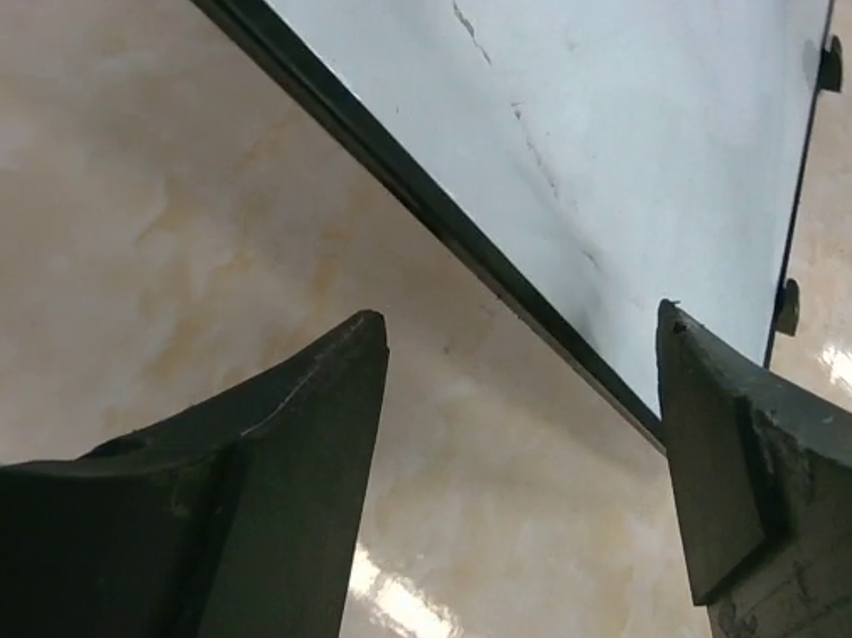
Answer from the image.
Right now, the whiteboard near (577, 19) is 2.9 in from the gripper tips.
